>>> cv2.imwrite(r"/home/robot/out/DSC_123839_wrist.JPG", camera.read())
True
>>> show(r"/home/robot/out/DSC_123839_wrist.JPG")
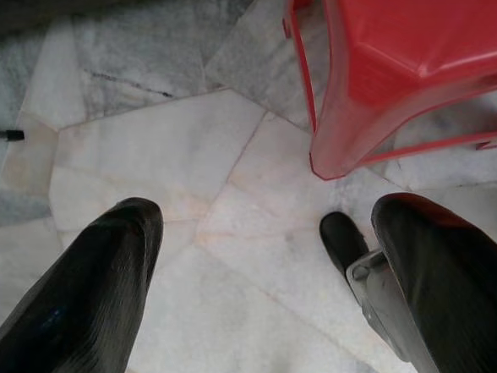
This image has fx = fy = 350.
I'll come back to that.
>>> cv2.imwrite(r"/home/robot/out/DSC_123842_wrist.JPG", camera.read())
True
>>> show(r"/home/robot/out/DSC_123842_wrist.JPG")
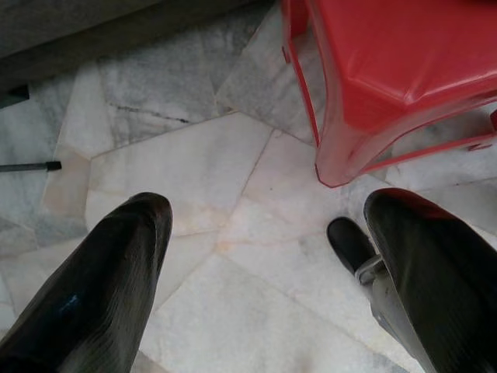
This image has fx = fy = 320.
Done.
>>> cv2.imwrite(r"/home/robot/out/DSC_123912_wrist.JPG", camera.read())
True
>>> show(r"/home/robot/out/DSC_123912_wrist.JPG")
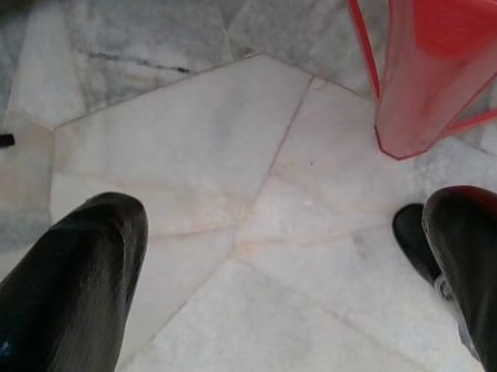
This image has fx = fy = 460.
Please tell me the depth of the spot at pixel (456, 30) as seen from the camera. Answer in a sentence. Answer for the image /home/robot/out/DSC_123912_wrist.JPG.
The spot at pixel (456, 30) has a depth from the camera of 9.3 in.

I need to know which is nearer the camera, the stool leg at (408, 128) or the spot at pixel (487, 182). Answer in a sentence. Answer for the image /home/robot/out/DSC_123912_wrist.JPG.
Of the two, the stool leg at (408, 128) and the spot at pixel (487, 182), the one nearest the camera is the stool leg at (408, 128).

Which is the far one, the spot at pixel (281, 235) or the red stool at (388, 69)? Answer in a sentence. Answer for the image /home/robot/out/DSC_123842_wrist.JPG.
Checking the spot at pixel (281, 235) against the red stool at (388, 69), the farther from the camera turns out to be the spot at pixel (281, 235).

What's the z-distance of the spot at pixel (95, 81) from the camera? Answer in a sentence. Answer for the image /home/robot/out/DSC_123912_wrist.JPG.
Judging by eye, the spot at pixel (95, 81) is 31.4 in from the camera.

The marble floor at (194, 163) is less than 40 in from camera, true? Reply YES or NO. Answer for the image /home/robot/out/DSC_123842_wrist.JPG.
YES.

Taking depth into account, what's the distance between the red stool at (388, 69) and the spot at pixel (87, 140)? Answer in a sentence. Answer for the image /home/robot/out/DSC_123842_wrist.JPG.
The red stool at (388, 69) and the spot at pixel (87, 140) are 30.6 in apart.

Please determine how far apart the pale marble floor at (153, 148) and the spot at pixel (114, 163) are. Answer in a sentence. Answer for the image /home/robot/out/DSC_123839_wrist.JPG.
The pale marble floor at (153, 148) and the spot at pixel (114, 163) sit about 3.8 in from each other.

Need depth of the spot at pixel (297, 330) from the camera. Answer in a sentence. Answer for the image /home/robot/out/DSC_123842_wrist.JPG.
The camera's distance to the spot at pixel (297, 330) comes out to 26.8 in.

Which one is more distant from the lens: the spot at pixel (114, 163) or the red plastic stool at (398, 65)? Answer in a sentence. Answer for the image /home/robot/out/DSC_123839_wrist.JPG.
Between the spot at pixel (114, 163) and the red plastic stool at (398, 65), the greater distance from the camera belongs to the spot at pixel (114, 163).

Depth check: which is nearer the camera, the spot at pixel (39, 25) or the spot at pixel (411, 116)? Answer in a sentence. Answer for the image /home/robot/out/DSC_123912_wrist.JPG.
Of the two, the spot at pixel (39, 25) and the spot at pixel (411, 116), the one nearest the camera is the spot at pixel (411, 116).

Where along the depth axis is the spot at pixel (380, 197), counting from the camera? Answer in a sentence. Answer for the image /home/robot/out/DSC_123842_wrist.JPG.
The scene depth at the spot at pixel (380, 197) is 4.0 in.

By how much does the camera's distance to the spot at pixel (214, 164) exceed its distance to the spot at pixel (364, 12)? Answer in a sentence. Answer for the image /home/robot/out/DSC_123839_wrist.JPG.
From the camera, the spot at pixel (214, 164) is more distant than the spot at pixel (364, 12) by 18.7 in.

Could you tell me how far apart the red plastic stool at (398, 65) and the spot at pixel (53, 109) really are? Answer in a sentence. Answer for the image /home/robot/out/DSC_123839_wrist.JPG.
The vector from the red plastic stool at (398, 65) to the spot at pixel (53, 109) has a length of 30.7 in.

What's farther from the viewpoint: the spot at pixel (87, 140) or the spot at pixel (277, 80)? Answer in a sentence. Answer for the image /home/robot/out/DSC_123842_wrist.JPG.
Comparing how far the spot at pixel (87, 140) and the spot at pixel (277, 80) are from the camera, the farther is the spot at pixel (87, 140).

